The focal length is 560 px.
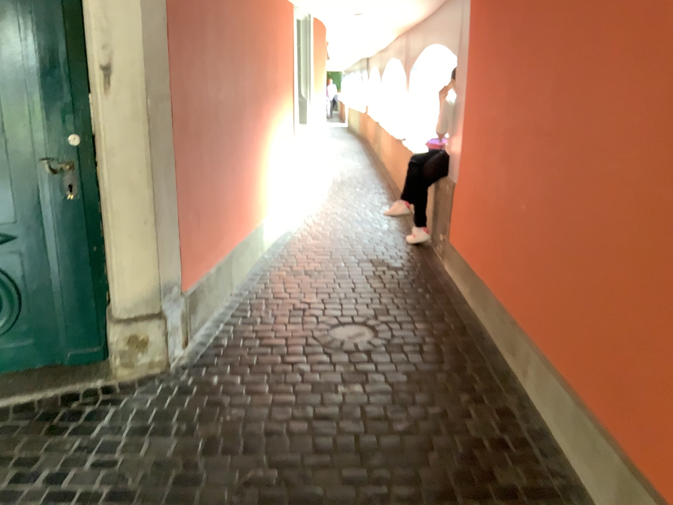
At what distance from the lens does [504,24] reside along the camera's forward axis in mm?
2936

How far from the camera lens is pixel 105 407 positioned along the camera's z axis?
243 cm

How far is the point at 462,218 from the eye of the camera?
12.5 feet

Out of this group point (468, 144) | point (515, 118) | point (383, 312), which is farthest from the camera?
point (468, 144)

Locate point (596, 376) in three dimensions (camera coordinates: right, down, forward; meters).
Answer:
(0.92, 0.42, 1.94)

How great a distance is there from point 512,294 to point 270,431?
4.49 ft

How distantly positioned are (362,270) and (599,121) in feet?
8.02

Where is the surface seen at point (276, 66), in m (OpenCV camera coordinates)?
(-0.44, -1.51, 4.56)

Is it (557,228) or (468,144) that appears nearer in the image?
(557,228)

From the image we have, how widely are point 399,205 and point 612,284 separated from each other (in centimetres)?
298

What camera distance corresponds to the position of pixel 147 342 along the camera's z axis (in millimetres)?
2582

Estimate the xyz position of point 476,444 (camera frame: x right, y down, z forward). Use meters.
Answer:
(0.56, 0.75, 2.19)

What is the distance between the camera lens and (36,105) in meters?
2.33

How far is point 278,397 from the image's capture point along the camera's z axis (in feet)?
8.25

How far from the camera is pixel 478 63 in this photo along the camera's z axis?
11.5 ft

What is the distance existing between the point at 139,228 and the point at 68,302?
512 mm

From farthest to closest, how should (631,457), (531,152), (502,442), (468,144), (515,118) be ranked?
(468,144)
(515,118)
(531,152)
(502,442)
(631,457)

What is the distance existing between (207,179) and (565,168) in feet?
6.02

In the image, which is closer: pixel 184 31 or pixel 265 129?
pixel 184 31

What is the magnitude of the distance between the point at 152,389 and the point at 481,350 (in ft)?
5.42

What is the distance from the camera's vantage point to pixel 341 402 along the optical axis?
8.11ft

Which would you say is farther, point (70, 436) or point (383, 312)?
point (383, 312)

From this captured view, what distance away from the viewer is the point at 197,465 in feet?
6.79
